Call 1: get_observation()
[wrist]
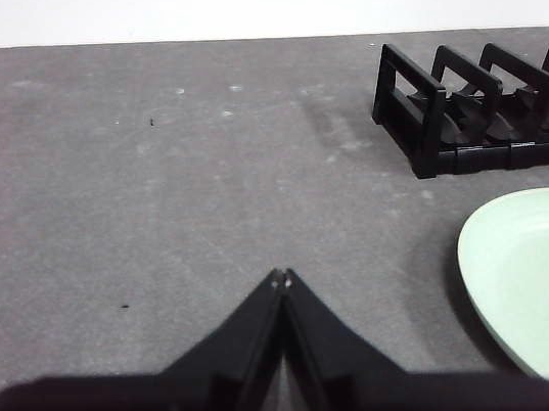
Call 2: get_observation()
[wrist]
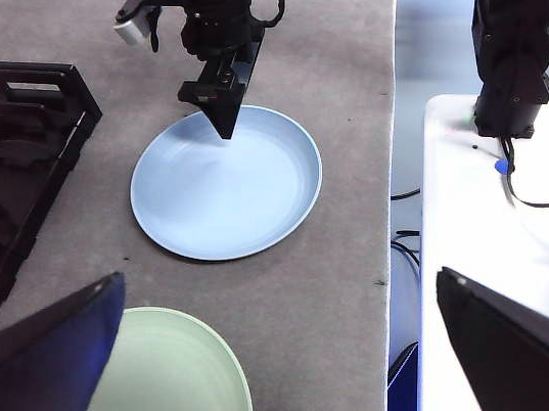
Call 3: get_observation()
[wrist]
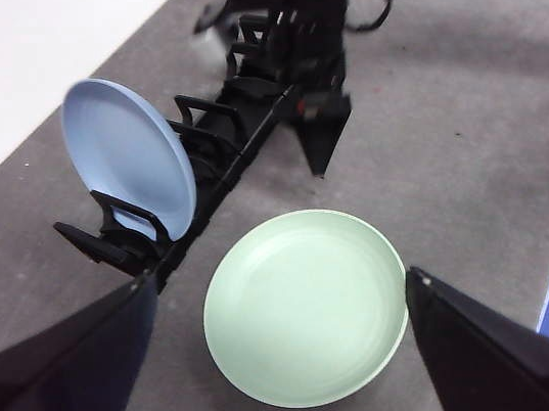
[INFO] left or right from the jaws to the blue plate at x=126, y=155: Left
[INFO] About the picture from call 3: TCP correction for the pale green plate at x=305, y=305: Right: 2.3 cm and down: 19.8 cm
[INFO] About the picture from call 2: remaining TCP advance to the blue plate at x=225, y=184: 35.9 cm
